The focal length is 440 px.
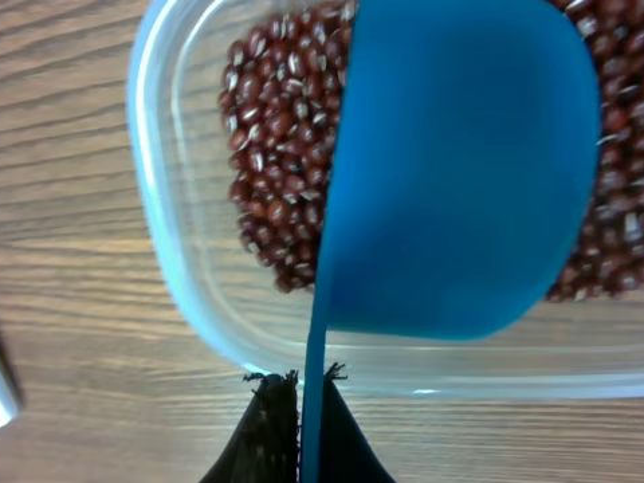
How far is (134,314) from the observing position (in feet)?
0.700

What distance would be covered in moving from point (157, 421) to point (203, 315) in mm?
154

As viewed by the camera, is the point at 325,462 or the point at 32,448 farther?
the point at 32,448

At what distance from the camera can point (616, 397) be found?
0.198 metres

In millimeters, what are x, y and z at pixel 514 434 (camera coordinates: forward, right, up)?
(212, 93, -93)

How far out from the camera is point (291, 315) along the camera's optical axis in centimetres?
20.2

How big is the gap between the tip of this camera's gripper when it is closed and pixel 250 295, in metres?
0.111

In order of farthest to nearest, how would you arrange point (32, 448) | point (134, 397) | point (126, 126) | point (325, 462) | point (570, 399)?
point (32, 448) > point (134, 397) > point (570, 399) > point (126, 126) > point (325, 462)

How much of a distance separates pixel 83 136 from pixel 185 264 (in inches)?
4.15

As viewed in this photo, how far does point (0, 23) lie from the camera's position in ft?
0.550

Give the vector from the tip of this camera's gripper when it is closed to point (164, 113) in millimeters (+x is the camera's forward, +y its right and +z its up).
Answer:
(8, -35, 65)

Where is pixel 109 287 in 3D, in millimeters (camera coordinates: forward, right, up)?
(209, -104, -23)

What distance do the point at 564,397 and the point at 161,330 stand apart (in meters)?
0.193

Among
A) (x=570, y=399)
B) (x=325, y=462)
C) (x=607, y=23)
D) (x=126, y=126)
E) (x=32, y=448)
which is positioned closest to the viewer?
(x=325, y=462)

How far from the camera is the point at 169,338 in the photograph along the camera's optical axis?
0.216m

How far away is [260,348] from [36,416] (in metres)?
0.153

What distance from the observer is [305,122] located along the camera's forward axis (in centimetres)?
13.0

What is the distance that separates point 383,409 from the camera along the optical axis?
21.7 cm

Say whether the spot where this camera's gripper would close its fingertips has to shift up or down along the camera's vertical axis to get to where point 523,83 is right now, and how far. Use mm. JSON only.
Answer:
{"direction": "up", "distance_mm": 77}

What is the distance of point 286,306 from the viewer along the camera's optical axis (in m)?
0.201

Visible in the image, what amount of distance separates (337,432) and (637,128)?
11.4 centimetres

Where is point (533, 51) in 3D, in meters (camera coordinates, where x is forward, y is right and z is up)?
(0.116, 0.056, 0.050)

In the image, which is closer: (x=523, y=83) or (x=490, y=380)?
(x=523, y=83)

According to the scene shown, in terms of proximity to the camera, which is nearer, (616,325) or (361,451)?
(361,451)

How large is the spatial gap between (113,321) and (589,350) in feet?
0.732

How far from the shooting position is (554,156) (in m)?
0.121

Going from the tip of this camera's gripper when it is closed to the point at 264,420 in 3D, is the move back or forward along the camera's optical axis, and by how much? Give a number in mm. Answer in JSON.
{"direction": "back", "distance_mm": 25}
